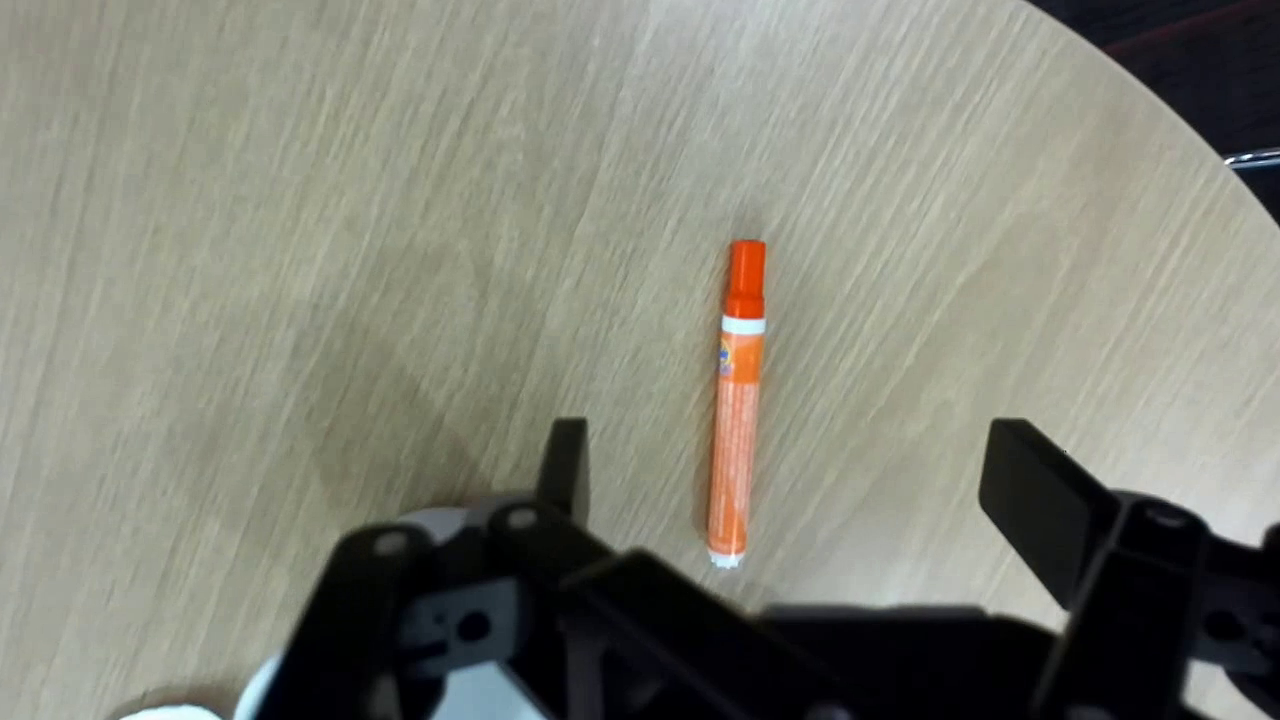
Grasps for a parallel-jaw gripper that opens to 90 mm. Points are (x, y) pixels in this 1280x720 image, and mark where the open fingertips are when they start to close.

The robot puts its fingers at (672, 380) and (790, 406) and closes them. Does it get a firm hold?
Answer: Yes

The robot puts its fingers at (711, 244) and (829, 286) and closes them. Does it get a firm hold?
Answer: No

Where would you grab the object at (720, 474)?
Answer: [[685, 408], [778, 407]]

